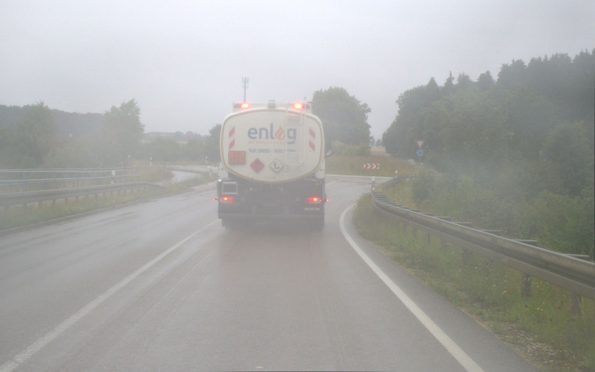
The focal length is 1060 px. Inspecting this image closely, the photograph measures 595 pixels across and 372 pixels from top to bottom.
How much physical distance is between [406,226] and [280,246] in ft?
9.92

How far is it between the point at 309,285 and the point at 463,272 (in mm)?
9531

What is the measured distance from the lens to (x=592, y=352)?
29.3ft

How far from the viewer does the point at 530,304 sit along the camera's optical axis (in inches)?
453

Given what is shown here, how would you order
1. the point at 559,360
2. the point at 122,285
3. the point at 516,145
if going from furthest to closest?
the point at 516,145, the point at 122,285, the point at 559,360

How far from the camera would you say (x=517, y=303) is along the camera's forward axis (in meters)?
11.9

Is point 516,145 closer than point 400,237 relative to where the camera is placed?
No

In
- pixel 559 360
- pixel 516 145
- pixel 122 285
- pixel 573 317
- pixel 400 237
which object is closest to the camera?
pixel 559 360

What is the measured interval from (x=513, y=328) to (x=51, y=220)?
19500mm

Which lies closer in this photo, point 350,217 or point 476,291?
point 476,291

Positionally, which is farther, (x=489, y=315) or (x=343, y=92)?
(x=343, y=92)

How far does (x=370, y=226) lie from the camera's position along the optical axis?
26.3 metres

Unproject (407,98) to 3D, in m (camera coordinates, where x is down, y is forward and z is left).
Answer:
(-1.88, 23.86, -2.51)

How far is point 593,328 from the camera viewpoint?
32.1ft

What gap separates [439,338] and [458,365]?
1383mm

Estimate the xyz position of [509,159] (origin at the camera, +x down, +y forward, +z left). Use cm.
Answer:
(-98, 4621, -930)

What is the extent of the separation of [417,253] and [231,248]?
556 cm

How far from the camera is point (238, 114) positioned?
24.1 m

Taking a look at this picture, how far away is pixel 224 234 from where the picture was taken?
24.0 metres

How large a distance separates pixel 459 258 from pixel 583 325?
6.86 meters

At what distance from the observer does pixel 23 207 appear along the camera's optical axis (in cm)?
2906

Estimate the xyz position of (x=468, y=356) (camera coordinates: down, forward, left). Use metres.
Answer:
(1.40, 8.55, -1.39)

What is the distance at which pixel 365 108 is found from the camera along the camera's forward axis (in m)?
23.9
